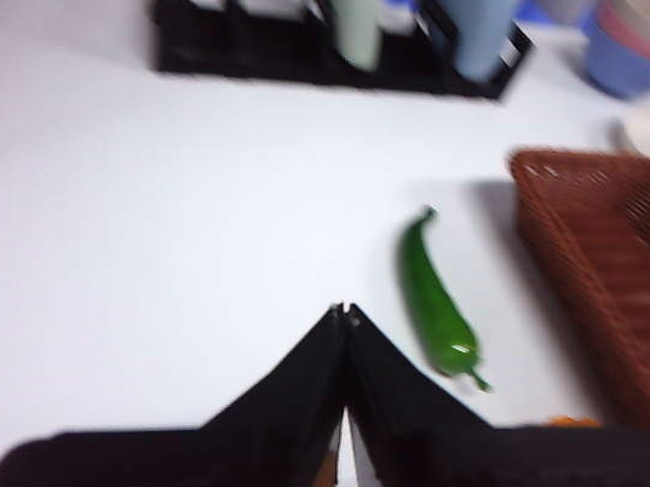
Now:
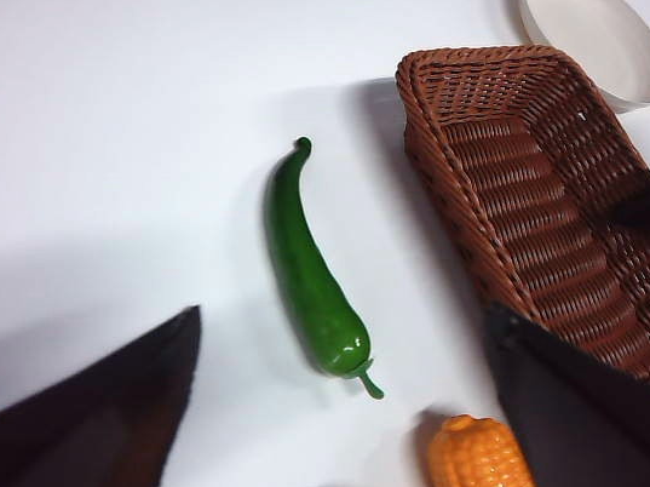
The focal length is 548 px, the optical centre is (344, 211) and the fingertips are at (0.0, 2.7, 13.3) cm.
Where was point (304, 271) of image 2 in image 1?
[427, 289]
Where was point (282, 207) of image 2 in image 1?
[411, 245]
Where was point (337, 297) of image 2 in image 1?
[453, 309]
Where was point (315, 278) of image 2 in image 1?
[435, 294]
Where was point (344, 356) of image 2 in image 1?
[458, 355]
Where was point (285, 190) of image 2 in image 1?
[412, 237]
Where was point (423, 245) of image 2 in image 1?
[530, 300]
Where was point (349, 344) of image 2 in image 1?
[462, 347]
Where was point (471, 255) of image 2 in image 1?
[574, 306]
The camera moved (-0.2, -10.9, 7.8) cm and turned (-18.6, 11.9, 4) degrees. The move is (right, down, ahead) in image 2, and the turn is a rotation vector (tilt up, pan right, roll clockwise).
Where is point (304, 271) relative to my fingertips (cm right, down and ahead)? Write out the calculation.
Same point in image 1: (427, 289)
Lens distortion: small
With the camera's turn undone = (427, 289) rotated by (18.6, -11.9, -4) degrees = (311, 107)
Disparity in y = 107 - 271 = -164 px
Pixels from centre = 107 - 211 = -104 px
Depth = (focal length * move down - pixels from centre * move ahead) / disparity = (548 * (-10.9) - (-104) * 7.8) / (-164) = (-5973.2 - (-811.2)) / (-164) = -5162 / (-164) = 31.5 cm
Right of the camera = (x - centre x) * depth / focal length = (304 - 344) * 31.5 / 548 = -2.3 cm
Down from the camera = (y - centre y) * depth / focal length = (271 - 211) * 31.5 / 548 = 3.4 cm
From the fingertips = (right, down, depth) - fingertips = (-2.3, 3.4, 31.5) - (0.0, 2.7, 13.3) = (-2.3, 0.7, 18.2) cm
Would closing now pinch that exact spot? no
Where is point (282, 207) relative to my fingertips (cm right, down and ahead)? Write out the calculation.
Same point in image 1: (411, 245)
Lens distortion: small
With the camera's turn undone = (411, 245) rotated by (18.6, -11.9, -4) degrees = (292, 62)
Disparity in y = 62 - 207 = -145 px
Pixels from centre = 62 - 211 = -149 px
Depth = (focal length * move down - pixels from centre * move ahead) / disparity = (548 * (-10.9) - (-149) * 7.8) / (-145) = (-5973.2 - (-1162.2)) / (-145) = -4811 / (-145) = 33.2 cm
Right of the camera = (x - centre x) * depth / focal length = (282 - 344) * 33.2 / 548 = -3.8 cm
Down from the camera = (y - centre y) * depth / focal length = (207 - 211) * 33.2 / 548 = -0.2 cm
From the fingertips = (right, down, depth) - fingertips = (-3.8, -0.2, 33.2) - (0.0, 2.7, 13.3) = (-3.8, -2.9, 19.9) cm
Would closing now pinch that exact spot? no
